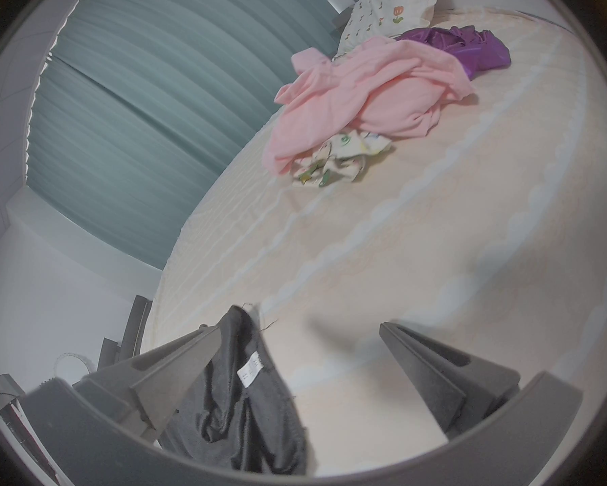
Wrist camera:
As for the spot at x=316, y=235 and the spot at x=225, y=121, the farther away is the spot at x=225, y=121.
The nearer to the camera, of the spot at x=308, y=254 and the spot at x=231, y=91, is the spot at x=308, y=254.
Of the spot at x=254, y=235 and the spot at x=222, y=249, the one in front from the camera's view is the spot at x=254, y=235.
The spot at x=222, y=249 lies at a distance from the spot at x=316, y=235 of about 24 cm.
